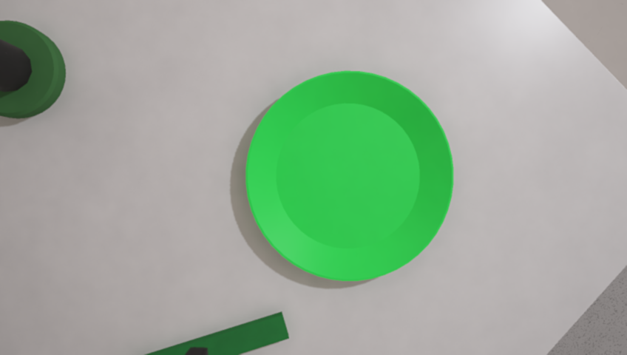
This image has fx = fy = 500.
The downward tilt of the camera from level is 85 degrees.
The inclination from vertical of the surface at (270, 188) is 58 degrees.
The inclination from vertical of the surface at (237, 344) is 90 degrees.
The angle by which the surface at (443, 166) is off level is 33 degrees.
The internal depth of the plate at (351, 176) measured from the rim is 18 mm.
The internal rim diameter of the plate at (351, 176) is 204 mm.
